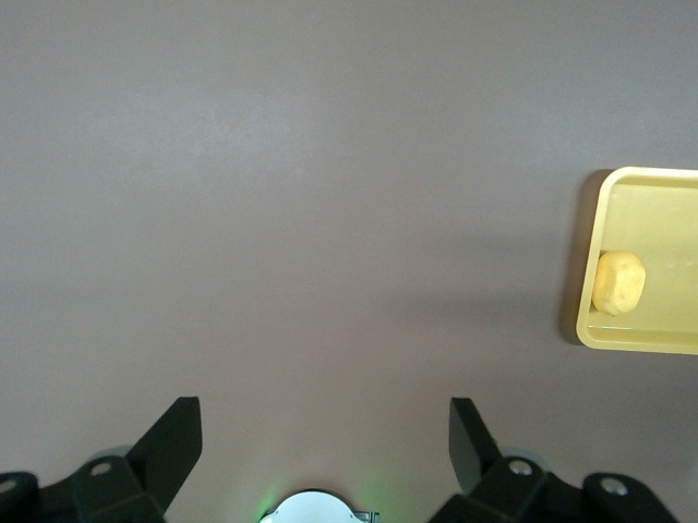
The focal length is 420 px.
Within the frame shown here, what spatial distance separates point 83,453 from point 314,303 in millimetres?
480

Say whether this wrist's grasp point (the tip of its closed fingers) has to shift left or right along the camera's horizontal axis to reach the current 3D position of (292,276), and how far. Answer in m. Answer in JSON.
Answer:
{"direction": "left", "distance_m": 0.078}

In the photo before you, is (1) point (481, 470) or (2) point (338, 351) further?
(2) point (338, 351)

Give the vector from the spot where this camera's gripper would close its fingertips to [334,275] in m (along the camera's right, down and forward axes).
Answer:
(-0.016, -0.049, 0.464)

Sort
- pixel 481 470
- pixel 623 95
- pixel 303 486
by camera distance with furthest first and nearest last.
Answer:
pixel 303 486 > pixel 623 95 > pixel 481 470

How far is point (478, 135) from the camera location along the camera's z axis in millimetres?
582

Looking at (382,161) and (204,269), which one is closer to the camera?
(382,161)

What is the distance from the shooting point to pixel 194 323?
65.1 cm

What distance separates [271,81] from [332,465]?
0.60 meters

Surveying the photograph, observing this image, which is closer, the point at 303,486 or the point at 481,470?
the point at 481,470

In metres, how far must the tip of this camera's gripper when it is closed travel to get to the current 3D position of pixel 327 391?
0.52

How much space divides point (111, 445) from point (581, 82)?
907 mm

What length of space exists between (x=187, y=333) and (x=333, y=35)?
484mm

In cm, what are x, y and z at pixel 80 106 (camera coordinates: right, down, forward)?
(-38.5, -22.6, 59.2)

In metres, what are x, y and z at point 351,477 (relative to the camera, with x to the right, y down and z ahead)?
(-0.001, 0.350, 0.694)

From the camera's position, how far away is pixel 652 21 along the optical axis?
0.54 metres

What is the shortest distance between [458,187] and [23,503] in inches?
22.60

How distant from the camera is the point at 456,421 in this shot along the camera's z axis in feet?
0.46

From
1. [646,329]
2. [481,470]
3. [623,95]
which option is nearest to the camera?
[481,470]

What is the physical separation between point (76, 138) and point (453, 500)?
702 mm

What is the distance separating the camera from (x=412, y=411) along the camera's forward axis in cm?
66.6

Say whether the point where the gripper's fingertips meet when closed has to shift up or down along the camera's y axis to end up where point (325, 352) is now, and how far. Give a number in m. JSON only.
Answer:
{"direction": "down", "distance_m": 0.071}

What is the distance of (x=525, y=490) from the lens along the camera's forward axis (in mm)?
96

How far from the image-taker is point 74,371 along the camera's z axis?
0.68 meters

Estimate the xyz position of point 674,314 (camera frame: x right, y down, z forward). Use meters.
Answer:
(0.480, 0.072, 0.624)

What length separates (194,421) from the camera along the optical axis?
0.15 meters

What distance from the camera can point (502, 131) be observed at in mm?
580
